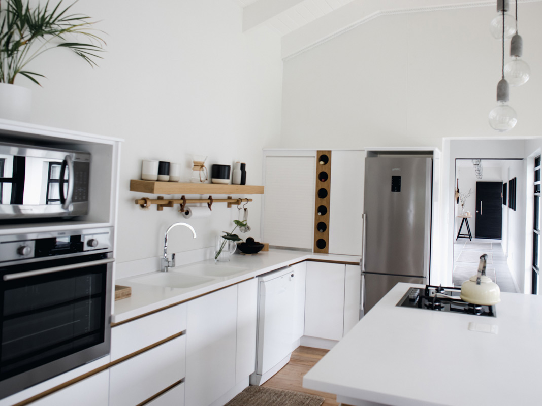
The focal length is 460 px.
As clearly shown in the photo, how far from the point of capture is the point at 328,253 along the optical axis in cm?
452

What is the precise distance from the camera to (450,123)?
4.43m

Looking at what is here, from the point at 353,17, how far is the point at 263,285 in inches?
117

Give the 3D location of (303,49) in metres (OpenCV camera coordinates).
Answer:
(0.35, -1.67, 4.95)

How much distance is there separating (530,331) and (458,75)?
307 cm

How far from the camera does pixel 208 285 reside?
8.97 feet

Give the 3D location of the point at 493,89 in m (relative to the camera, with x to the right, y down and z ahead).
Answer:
(2.11, -1.08, 4.29)

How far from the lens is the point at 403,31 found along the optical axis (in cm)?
460

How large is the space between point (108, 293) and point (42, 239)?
0.41m

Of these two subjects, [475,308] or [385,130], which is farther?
[385,130]

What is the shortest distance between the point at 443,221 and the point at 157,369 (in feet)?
11.5

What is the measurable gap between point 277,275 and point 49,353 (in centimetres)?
202

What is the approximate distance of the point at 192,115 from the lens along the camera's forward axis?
3522 mm

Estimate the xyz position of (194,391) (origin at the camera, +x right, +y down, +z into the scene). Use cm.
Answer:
(-44, 109, 264)

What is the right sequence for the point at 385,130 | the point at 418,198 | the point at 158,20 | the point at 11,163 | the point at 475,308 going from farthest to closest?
the point at 385,130 > the point at 418,198 > the point at 158,20 > the point at 475,308 > the point at 11,163

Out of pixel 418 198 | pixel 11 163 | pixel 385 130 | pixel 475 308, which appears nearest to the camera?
pixel 11 163

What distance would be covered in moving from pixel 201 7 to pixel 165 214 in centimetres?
165

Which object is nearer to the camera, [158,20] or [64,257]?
[64,257]

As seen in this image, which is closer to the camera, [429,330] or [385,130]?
[429,330]

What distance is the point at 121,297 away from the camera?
2.33m

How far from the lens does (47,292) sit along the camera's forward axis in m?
1.77

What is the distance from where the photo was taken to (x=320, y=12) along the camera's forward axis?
4639 mm

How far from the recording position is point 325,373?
1455 millimetres
